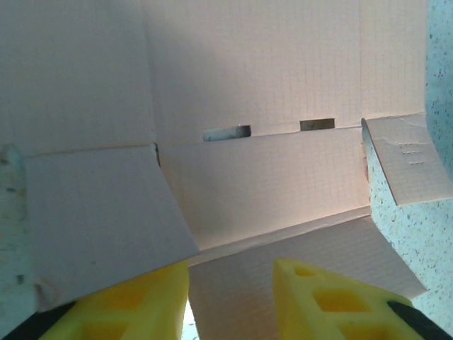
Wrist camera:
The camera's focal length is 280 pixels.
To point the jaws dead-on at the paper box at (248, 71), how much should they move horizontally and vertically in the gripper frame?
Right 0.007 m, up 0.057 m
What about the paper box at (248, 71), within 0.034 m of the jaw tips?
No
